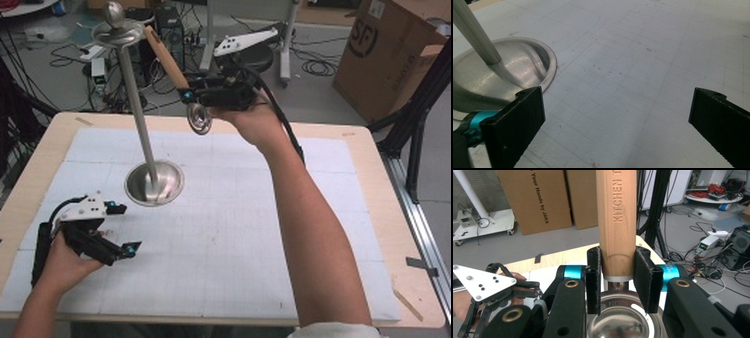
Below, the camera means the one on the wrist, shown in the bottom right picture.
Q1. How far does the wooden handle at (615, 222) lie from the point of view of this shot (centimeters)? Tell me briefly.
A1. The camera is separated from the wooden handle at (615, 222) by 9.4 centimeters.

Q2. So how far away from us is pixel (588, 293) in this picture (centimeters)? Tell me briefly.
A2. Measured from the camera, pixel (588, 293) is 7.8 centimeters away.

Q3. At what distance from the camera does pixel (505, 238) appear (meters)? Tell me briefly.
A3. Pixel (505, 238) sits 1.890 meters from the camera.

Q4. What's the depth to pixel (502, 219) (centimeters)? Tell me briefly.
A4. In this image, the depth of pixel (502, 219) is roughly 210.2 centimeters.

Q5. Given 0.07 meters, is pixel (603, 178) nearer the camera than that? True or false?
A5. False

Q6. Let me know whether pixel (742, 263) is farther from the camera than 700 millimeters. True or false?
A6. True

